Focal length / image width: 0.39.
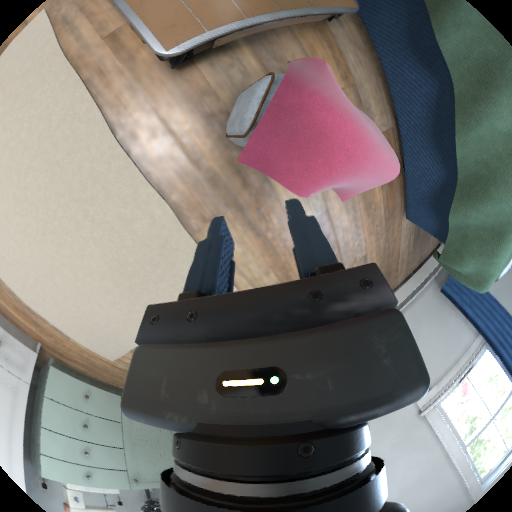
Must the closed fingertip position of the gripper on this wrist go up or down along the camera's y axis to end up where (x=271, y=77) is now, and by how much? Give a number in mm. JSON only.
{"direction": "up", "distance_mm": 264}

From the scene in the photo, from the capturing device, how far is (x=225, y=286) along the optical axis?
115 mm

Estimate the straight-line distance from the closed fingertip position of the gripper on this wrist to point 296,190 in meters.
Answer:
0.208

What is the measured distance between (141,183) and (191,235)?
221 millimetres

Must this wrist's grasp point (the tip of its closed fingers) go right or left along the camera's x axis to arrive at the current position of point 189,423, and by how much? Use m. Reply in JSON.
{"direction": "left", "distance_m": 0.019}

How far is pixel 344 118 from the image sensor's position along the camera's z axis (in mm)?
214

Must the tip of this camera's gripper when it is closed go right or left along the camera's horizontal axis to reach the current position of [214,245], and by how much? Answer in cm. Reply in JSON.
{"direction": "left", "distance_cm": 2.6}

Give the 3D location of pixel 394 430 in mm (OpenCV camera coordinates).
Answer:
(888, 1119, 698)

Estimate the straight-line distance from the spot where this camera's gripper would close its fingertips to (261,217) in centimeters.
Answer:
49.3

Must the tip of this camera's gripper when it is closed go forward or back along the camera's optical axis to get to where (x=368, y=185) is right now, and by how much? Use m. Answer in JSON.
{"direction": "forward", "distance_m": 0.185}

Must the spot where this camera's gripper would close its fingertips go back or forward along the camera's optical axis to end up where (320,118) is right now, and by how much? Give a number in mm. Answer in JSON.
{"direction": "forward", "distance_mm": 65}

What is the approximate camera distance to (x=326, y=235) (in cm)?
76.9

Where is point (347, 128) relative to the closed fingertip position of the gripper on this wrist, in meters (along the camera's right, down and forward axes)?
(0.128, -0.155, 0.070)

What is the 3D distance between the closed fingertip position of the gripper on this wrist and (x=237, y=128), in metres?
0.275

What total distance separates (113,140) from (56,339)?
1042 mm

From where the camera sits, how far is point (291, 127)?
0.245 metres

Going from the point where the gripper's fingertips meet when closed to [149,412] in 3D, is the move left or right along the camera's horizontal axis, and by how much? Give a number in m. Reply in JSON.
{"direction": "left", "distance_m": 0.033}

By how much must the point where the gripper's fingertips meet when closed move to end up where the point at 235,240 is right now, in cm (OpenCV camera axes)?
(-6.9, -2.6, 50.0)

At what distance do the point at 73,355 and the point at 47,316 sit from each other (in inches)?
14.49

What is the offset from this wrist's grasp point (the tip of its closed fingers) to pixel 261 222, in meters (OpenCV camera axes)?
(0.016, -0.084, 0.493)
